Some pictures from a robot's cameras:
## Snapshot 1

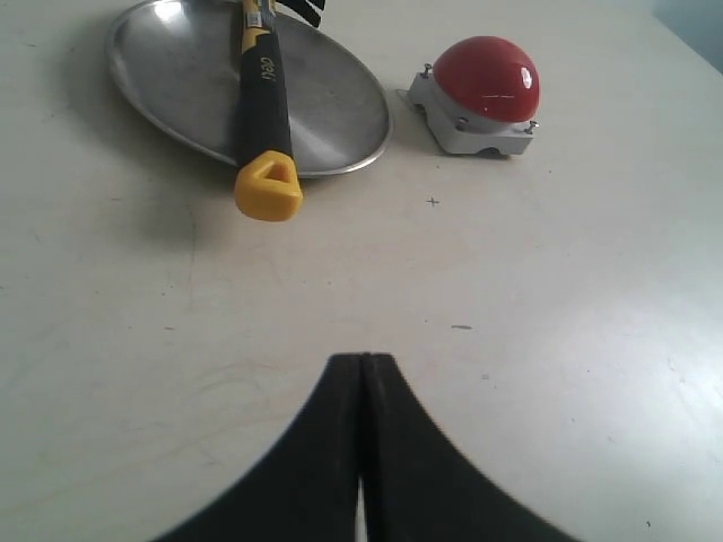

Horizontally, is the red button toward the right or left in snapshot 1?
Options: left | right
right
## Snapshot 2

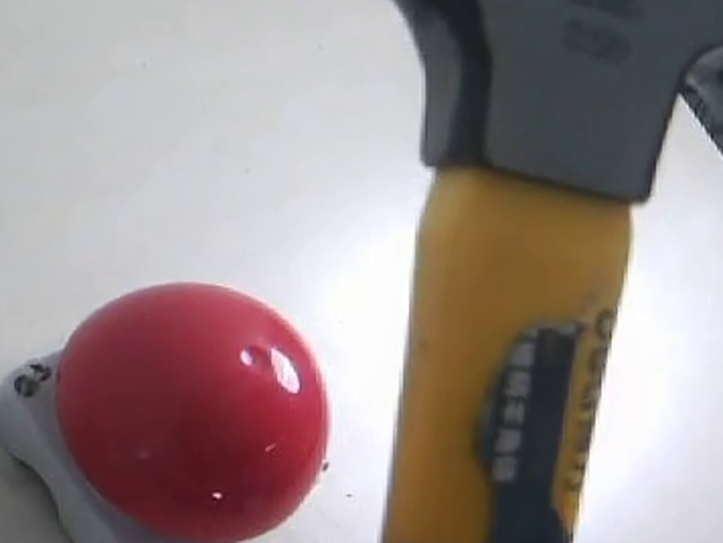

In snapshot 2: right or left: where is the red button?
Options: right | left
left
